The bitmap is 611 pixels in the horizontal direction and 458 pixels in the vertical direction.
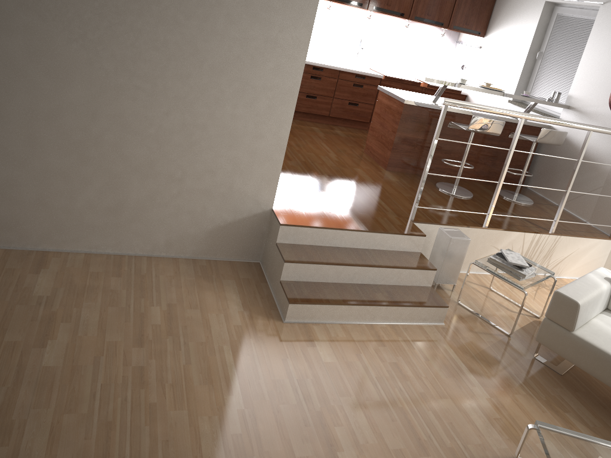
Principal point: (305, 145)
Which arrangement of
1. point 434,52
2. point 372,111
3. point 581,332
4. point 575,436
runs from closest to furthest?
1. point 575,436
2. point 581,332
3. point 372,111
4. point 434,52

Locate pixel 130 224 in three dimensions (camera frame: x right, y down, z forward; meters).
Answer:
(-1.22, 0.55, 3.64)

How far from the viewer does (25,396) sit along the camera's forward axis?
7.79 ft

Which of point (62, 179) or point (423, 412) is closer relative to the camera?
point (423, 412)

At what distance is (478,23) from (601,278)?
4.44 m

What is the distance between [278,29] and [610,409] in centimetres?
320

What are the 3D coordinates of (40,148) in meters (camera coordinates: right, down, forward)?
(-1.68, 0.02, 3.31)

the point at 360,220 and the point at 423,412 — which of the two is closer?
the point at 423,412

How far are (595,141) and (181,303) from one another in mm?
4489

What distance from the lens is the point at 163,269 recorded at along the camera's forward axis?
3631 mm

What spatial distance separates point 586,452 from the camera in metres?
2.48

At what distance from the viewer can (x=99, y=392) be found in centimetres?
249

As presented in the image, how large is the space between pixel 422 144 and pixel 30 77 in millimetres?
3844

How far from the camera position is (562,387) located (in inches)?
132

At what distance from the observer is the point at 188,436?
93.1 inches

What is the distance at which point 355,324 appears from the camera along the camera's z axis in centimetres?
352

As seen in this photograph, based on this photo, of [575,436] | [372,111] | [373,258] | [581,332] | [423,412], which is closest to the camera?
[575,436]

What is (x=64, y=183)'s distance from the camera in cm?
342

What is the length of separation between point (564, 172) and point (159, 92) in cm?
453

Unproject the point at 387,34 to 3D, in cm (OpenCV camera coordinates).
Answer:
(119, -162, 761)

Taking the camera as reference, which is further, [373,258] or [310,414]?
[373,258]

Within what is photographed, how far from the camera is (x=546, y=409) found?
10.2 feet

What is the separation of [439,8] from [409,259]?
13.8 ft
